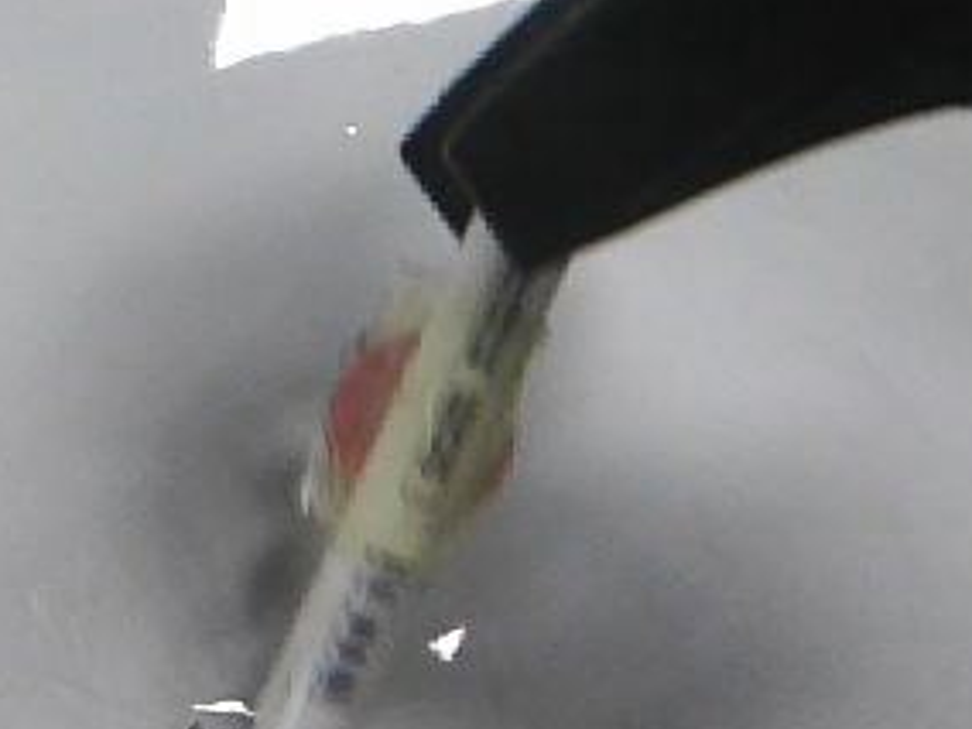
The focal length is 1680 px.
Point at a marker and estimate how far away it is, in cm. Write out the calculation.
Pixel: (446, 432)
Opposite edges: (327, 549), (418, 590)
Span in the image = sqrt((418 - 327)^2 + (590 - 549)^2) = 100 px
True span: about 1.4 cm
Depth = focal length * true span / span in the image = 1680 * 1.4 / 100 = 23.5 cm
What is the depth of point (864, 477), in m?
0.41
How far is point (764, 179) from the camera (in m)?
0.43
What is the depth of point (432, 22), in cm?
35.8
